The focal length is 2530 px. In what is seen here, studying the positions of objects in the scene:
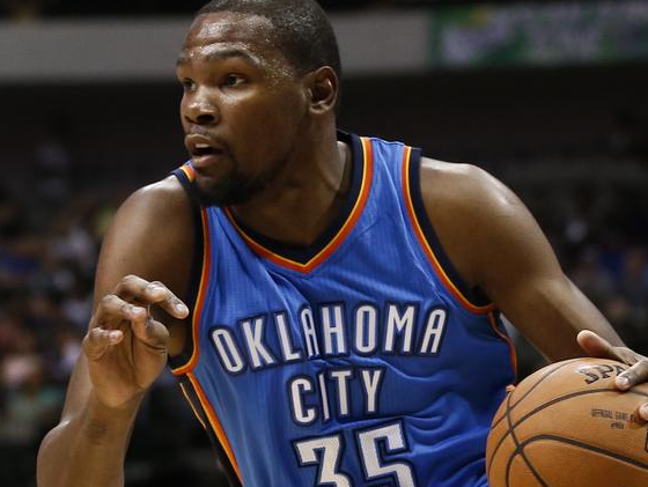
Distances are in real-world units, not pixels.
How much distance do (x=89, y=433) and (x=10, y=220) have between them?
23962 mm

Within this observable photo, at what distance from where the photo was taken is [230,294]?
667 centimetres

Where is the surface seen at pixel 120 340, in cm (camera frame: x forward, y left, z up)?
(546, 44, -21)

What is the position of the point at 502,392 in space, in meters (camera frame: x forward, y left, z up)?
(6.87, -0.49, -0.41)

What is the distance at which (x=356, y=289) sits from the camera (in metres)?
6.67

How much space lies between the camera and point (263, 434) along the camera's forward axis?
659 cm

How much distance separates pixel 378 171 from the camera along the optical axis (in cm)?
700

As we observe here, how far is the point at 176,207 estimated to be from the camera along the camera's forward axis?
6.66 meters

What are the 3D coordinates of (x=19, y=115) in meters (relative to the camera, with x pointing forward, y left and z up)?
(35.04, 4.22, 1.78)

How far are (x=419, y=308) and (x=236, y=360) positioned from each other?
0.50 m

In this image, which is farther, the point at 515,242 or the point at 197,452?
the point at 197,452

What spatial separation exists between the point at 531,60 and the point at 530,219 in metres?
22.8

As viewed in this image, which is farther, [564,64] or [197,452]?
[564,64]

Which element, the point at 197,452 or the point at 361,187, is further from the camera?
the point at 197,452

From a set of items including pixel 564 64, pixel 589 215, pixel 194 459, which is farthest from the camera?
pixel 564 64

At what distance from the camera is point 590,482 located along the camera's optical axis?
556 centimetres

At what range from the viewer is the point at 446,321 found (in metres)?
6.63

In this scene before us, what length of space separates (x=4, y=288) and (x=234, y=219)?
20.1m

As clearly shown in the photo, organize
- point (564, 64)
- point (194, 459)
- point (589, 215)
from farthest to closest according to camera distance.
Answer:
1. point (564, 64)
2. point (589, 215)
3. point (194, 459)

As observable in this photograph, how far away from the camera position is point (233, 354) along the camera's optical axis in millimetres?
6588

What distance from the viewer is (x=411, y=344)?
660cm

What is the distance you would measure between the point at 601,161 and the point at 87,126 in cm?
888

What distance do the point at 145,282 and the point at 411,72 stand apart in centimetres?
2575
